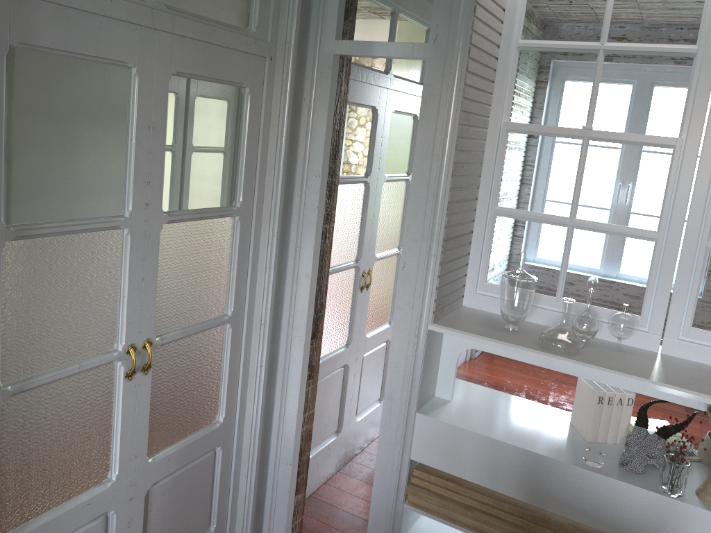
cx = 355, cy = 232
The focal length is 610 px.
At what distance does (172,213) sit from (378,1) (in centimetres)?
107

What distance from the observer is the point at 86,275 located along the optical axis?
172 cm

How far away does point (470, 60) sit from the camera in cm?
210

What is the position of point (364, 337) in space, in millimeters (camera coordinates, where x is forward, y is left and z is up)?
(3389, -48, -582)

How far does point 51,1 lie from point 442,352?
5.78 feet

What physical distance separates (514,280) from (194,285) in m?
1.12

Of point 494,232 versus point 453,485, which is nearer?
point 453,485

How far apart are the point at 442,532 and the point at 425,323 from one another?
3.01ft

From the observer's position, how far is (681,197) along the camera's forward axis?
82.4 inches

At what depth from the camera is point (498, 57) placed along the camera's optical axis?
7.70 feet

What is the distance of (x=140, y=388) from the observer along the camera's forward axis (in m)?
1.96

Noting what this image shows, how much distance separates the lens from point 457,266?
7.75 ft

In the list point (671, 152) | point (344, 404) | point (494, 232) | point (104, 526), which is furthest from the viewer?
point (344, 404)

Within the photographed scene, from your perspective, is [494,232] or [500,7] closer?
[500,7]

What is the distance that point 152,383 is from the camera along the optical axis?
203 centimetres

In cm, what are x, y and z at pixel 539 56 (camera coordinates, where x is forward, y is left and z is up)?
(230, -69, 66)

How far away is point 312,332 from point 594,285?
116 centimetres

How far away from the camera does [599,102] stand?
7.27ft

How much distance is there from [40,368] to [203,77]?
0.99 m

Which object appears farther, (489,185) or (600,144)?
(489,185)

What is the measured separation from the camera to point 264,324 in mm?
2412

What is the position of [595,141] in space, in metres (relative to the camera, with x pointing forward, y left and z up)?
(2.24, -0.87, 0.33)

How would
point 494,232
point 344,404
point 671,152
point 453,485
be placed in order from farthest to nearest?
point 344,404 → point 494,232 → point 453,485 → point 671,152
